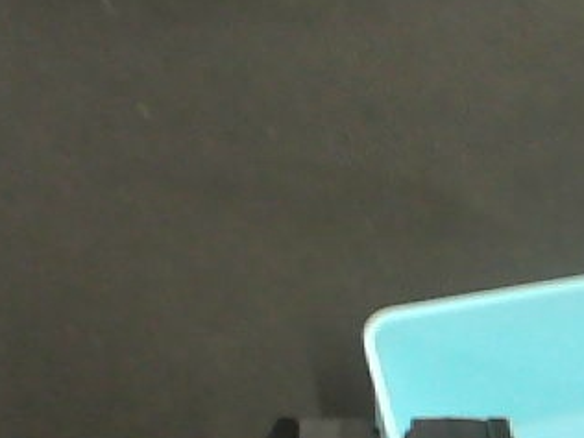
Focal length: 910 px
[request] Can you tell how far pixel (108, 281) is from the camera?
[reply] 50.3 cm
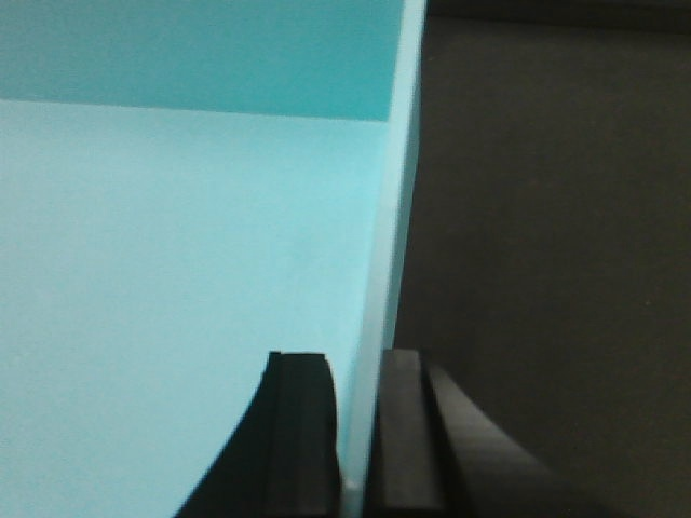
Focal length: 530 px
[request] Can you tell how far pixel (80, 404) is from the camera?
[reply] 22.4 cm
